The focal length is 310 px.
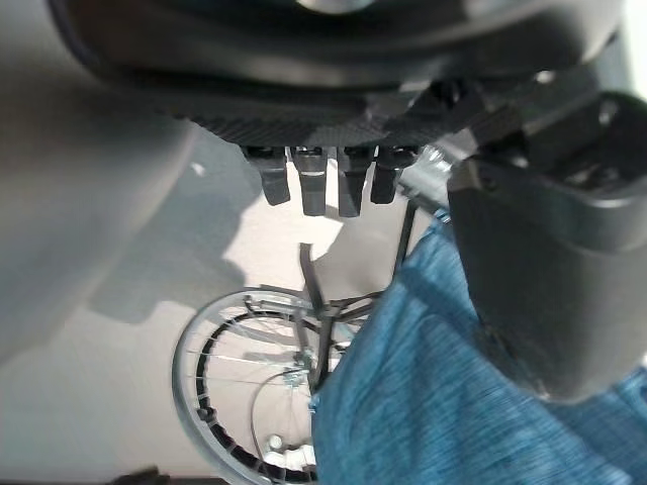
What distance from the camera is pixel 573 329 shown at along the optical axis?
7.3 cm

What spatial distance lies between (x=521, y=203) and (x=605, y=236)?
1.6 cm

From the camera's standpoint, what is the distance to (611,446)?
21.9 centimetres

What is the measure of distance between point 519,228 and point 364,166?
0.335 ft

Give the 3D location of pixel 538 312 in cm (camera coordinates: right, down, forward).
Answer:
(5.2, 1.5, 7.9)

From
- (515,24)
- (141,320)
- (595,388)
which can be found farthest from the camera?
(141,320)

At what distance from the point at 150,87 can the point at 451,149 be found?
0.886 ft

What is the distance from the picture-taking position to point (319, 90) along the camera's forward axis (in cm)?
5.6

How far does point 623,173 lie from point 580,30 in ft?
0.082

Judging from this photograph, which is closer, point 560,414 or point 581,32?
point 581,32

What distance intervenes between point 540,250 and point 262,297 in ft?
2.274

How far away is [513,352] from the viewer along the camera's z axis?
0.328ft

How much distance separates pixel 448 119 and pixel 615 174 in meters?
0.031

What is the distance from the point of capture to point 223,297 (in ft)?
2.274

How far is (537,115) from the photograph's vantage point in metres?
0.057

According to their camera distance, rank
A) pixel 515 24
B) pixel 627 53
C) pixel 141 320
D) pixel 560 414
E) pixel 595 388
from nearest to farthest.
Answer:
pixel 515 24 → pixel 627 53 → pixel 595 388 → pixel 560 414 → pixel 141 320

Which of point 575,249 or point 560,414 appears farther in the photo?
point 560,414

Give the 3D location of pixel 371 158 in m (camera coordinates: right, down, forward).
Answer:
(0.017, -0.048, 0.152)

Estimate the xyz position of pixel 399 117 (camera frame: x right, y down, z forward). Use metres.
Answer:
(0.014, -0.029, 0.066)

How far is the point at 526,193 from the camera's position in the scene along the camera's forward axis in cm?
6.2

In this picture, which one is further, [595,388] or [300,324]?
[300,324]

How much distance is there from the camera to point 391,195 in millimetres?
179

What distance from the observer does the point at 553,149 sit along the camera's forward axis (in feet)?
0.195
